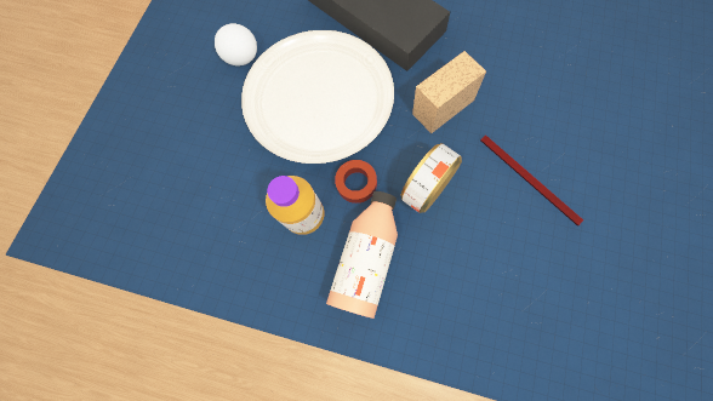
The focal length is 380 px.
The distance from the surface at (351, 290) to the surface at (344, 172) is 0.154 metres.
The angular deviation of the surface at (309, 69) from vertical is 90°.
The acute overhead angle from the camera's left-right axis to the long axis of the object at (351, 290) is 72°.
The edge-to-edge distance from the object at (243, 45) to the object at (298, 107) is 0.008 metres.
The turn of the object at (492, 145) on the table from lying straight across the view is 47°.
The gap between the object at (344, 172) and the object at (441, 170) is 0.038 metres.
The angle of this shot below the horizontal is 74°.
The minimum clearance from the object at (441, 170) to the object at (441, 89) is 0.039 metres.
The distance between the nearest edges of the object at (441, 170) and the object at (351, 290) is 0.006 metres.
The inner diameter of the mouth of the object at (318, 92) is 0.210 metres.
